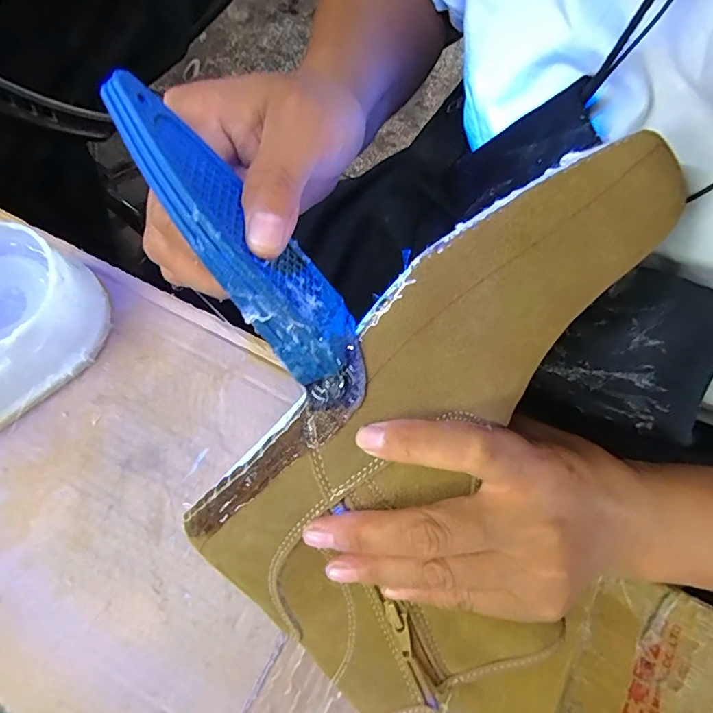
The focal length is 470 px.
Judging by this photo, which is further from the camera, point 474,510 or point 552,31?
point 552,31

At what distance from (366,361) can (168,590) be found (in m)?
0.195

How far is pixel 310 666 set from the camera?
26.8 centimetres

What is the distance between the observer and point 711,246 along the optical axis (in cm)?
18.9

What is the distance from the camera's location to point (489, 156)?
277 mm

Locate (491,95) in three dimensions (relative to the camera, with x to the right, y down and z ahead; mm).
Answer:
(75, -145, 263)

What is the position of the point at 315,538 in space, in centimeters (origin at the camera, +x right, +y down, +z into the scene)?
(-1.7, 7.7, 20.0)

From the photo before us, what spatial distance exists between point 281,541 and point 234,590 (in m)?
0.097

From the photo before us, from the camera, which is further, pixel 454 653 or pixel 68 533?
pixel 68 533

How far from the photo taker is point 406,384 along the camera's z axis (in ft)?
0.607

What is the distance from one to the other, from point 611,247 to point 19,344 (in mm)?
292

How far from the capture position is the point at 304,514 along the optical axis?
20.4 cm

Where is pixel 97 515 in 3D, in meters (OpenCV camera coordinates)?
(-0.157, 0.096, 0.287)

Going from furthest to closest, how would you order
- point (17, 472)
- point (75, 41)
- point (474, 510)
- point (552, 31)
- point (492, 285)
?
point (75, 41), point (17, 472), point (552, 31), point (474, 510), point (492, 285)

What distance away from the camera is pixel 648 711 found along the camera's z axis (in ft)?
0.868

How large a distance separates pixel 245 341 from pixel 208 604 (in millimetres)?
160

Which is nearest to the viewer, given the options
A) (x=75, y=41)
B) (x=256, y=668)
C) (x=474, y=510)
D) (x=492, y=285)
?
(x=492, y=285)

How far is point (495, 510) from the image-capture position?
0.188 meters

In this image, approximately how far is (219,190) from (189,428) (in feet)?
0.589

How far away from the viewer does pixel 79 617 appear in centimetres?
26.9

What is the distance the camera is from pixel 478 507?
0.189m

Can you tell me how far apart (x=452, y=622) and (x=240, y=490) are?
0.387 ft

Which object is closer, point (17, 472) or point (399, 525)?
point (399, 525)
